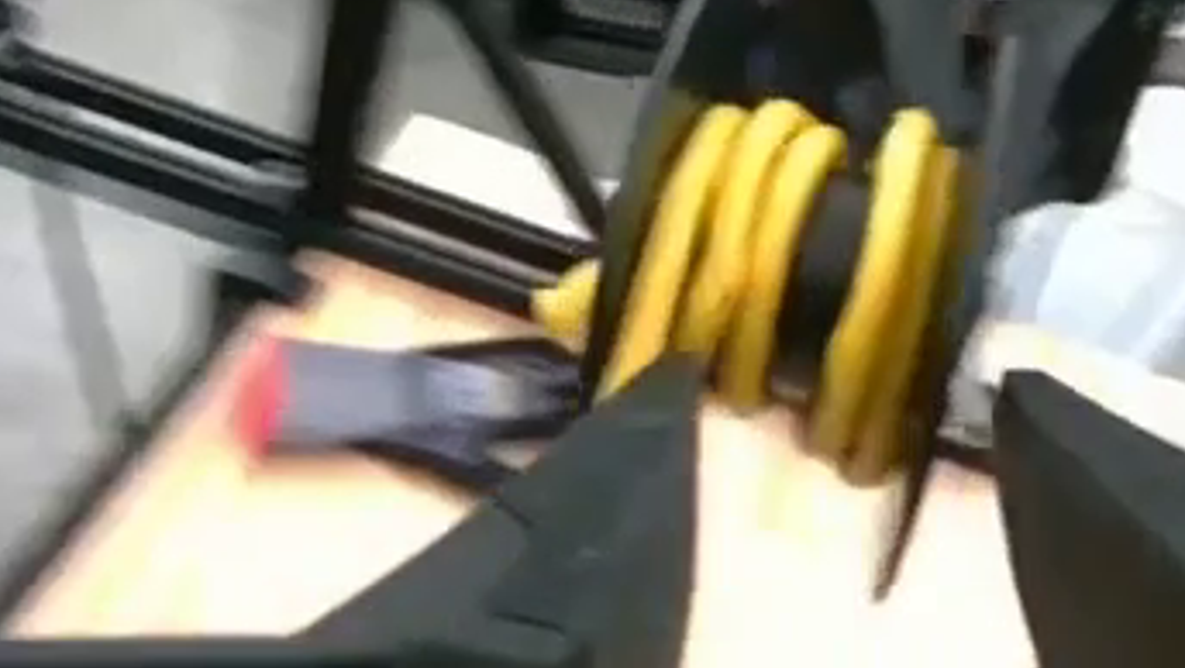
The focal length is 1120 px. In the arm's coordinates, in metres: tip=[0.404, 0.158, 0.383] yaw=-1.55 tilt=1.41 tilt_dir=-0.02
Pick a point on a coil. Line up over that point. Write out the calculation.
Coil: at (780, 266)
Spot straight below the gripper: below the image
Error right in the image ≈ -0.010 m
Error up in the image ≈ 0.011 m
Image right, in the arm's axes = (cos(yaw), sin(yaw)) = (cos(-1.55), sin(-1.55)) = (0.021, -1.000)
Image up, in the arm's axes = (-sin(yaw), cos(yaw)) = (1.000, 0.021)
Move = error right · image right + error up · image up = -0.010 · (0.021, -1.000) + 0.011 · (1.000, 0.021) = (0.011, 0.010) m
New position = tip + move = (0.404, 0.158) + (0.011, 0.010) = (0.415, 0.168) m
Distance to move = √(0.011² + 0.010²) = 0.015 m
Already lined up (within 0.02 m)? 0.015 < 0.02, so yes
